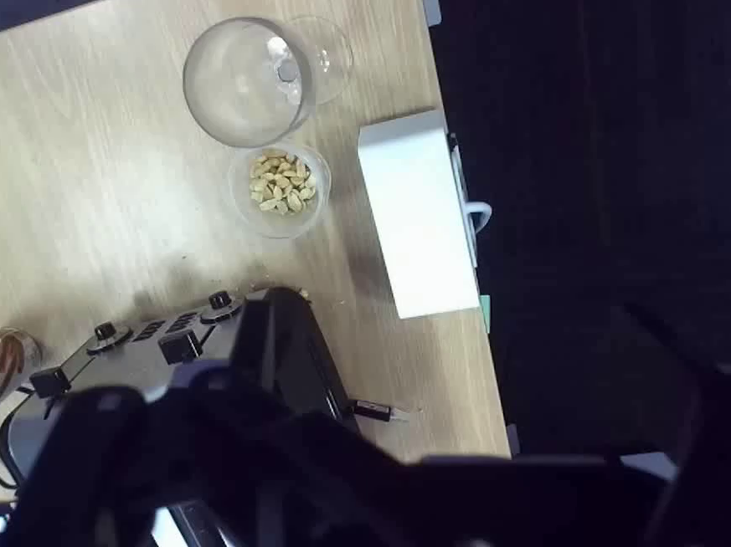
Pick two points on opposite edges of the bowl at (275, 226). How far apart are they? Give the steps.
Actual size ≈ 10.7 cm
Edge pixels: (227, 191), (330, 191)
Size in the image = 330 − 227 = 103 px
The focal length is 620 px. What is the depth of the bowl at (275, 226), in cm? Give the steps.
Depth = focal length × actual size / size in the image = 620 × 10.7 / 103 = 64.4 cm
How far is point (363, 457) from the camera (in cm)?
8.8
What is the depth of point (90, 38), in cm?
61.2
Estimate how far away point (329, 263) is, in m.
0.640
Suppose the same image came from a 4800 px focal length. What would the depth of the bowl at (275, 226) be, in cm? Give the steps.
Depth = focal length × actual size / size in the image = 4800 × 10.7 / 103 = 498.6 cm
